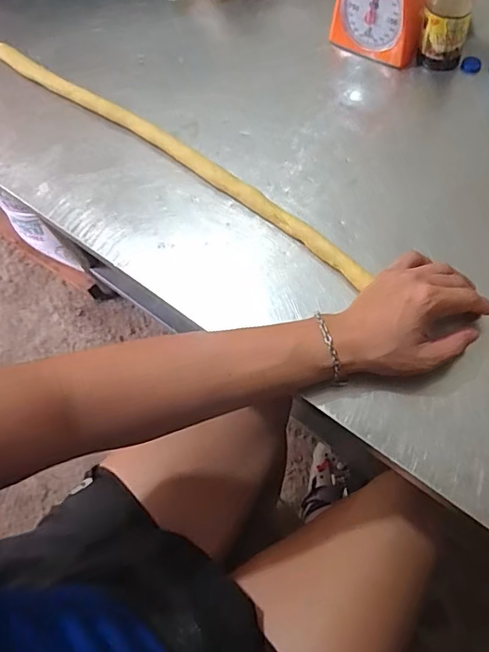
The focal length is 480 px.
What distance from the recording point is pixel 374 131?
598 mm

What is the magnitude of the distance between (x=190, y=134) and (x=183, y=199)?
11.7 centimetres

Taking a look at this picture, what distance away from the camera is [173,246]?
56.1cm

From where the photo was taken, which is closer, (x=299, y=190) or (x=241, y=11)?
(x=299, y=190)

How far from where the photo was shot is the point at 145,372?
435 millimetres

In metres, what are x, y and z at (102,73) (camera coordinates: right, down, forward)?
(-0.201, -0.374, 0.701)

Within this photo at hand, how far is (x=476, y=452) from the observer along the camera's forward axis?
42.1cm

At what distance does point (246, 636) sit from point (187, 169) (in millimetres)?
511

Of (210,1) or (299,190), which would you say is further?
(210,1)

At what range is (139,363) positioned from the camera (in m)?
0.439

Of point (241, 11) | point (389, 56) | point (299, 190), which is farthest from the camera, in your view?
point (241, 11)

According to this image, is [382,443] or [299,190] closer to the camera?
[382,443]

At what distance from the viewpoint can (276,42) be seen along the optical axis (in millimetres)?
694

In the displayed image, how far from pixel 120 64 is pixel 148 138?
0.185 m

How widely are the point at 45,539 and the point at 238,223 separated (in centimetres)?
41.0

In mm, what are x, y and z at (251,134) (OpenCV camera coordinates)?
(13, -259, 618)

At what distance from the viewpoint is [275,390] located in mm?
449

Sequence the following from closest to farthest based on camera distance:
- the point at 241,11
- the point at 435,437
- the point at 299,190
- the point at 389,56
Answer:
the point at 435,437 < the point at 299,190 < the point at 389,56 < the point at 241,11

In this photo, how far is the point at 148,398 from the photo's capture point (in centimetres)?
43.4

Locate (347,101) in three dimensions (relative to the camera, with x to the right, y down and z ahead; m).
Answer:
(0.147, -0.317, 0.622)

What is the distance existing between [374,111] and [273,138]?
14.9 centimetres

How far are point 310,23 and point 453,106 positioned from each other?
0.275 metres

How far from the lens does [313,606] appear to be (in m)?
0.584
